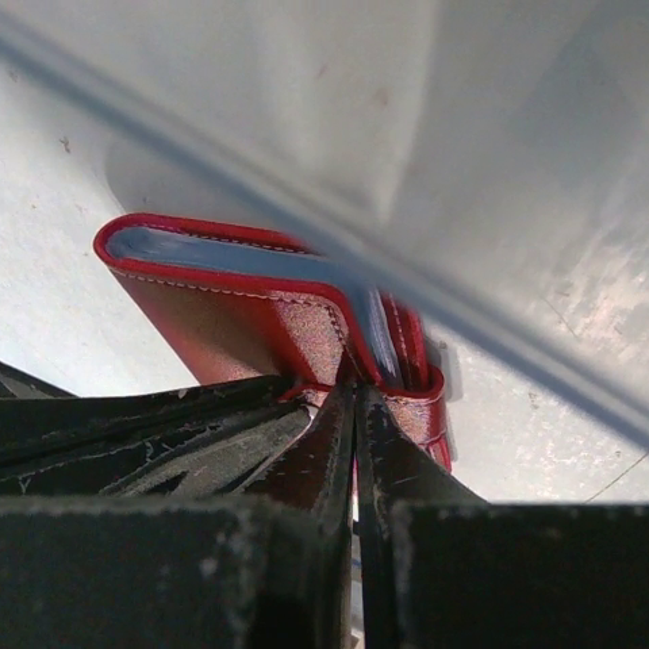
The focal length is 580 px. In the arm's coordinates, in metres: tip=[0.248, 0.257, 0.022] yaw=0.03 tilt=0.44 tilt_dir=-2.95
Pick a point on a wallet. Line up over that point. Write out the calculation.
Wallet: at (258, 310)
Where the gripper would land: (376, 354)
Error right in the picture ~ -0.023 m
Error up in the picture ~ 0.024 m
Picture right, in the arm's axes = (cos(yaw), sin(yaw)) = (cos(0.03), sin(0.03)) = (1.000, 0.030)
Picture up, in the arm's axes = (-sin(yaw), cos(yaw)) = (-0.030, 1.000)
Move = error right * picture right + error up * picture up = -0.023 * (1.000, 0.030) + 0.024 * (-0.030, 1.000) = (-0.024, 0.023) m
Goal = tip + move = (0.248, 0.257) + (-0.024, 0.023) = (0.224, 0.280) m
Distance to move = sqrt((-0.024)**2 + 0.023**2) = 0.033 m
Lined up before the move (within 0.02 m)? 0.033 >= 0.02, so no
